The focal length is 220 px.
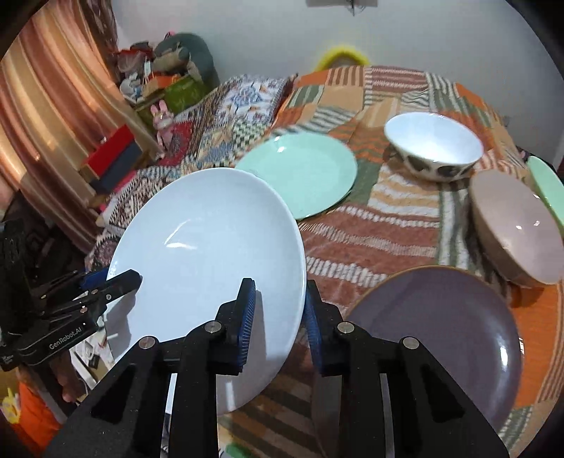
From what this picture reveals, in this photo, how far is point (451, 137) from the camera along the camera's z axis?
0.222 m

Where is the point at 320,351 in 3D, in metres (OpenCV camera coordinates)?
(0.016, 0.042, 0.069)

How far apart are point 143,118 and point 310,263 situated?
1638 millimetres

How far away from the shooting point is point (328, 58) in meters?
0.985

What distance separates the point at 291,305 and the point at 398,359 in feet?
0.212

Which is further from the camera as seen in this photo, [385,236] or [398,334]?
[385,236]

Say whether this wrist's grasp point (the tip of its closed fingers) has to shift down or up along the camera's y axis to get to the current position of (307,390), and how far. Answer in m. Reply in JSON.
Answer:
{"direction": "down", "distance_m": 0.085}

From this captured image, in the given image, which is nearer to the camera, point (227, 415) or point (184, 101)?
point (227, 415)

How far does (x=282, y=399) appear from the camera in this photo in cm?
13.6

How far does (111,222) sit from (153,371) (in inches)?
28.03

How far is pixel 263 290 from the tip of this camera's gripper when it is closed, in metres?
0.010

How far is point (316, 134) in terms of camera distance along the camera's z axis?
33.0 cm

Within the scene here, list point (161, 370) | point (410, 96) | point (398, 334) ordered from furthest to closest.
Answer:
point (410, 96) > point (398, 334) > point (161, 370)

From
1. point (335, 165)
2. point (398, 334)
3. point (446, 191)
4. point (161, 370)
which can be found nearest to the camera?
point (161, 370)

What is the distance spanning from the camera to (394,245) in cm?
18.9

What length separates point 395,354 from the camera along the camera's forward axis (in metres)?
0.062

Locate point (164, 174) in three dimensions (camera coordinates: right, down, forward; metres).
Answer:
(-0.358, -0.191, 0.617)

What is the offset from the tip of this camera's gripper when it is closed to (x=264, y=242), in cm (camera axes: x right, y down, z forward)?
(-0.8, -3.1, 1.4)

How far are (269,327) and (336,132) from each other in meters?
0.337

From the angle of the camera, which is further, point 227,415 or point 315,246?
point 315,246

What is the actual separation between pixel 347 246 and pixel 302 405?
0.152 meters

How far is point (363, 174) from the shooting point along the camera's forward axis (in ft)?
0.864

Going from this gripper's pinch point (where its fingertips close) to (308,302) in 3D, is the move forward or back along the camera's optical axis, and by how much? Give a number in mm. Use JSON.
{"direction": "back", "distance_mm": 29}

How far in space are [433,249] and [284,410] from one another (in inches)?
7.50

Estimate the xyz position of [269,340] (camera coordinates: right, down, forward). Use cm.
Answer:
(-0.3, 5.9, 11.1)

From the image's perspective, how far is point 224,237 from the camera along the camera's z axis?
0.165 m

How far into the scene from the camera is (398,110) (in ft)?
1.226
